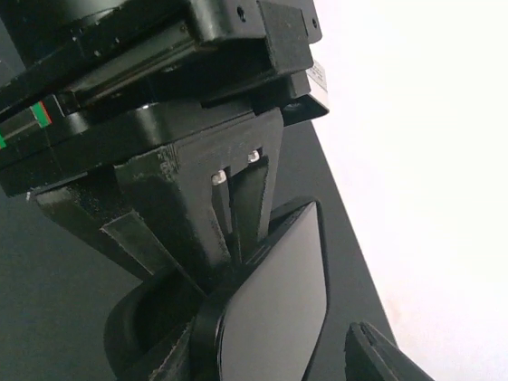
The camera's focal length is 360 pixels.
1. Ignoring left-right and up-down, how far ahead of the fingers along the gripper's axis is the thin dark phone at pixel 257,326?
8 millimetres
